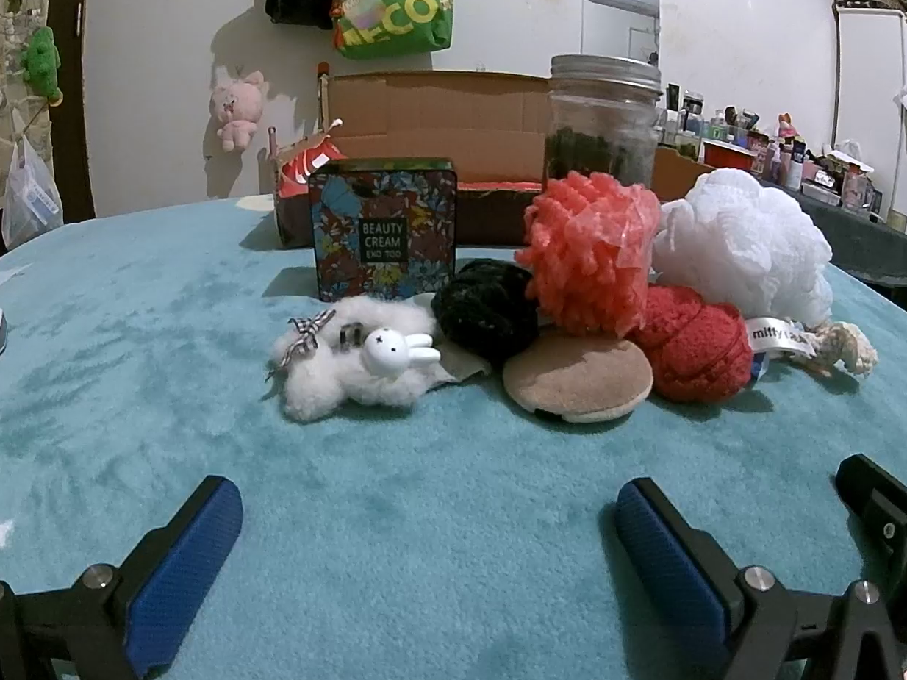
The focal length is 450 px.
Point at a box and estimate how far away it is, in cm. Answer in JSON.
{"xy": [381, 216], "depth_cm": 19.8}
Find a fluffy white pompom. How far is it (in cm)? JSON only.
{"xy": [736, 240], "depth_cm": 14.0}
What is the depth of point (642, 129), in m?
0.176
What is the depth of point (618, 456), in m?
0.126
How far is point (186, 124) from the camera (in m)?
1.208
